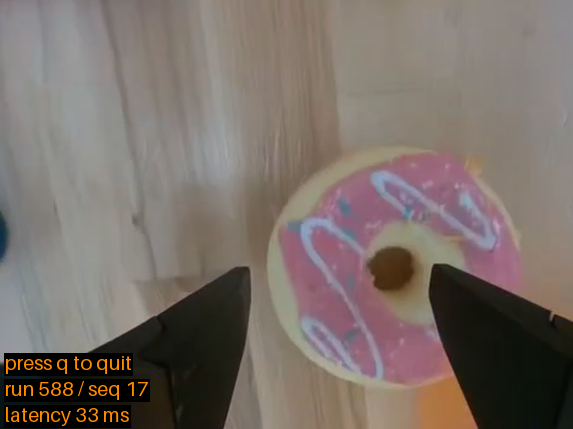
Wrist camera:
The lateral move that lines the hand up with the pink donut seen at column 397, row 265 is 1.7 centimetres right.
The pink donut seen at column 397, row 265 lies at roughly 12.6 centimetres from the camera.
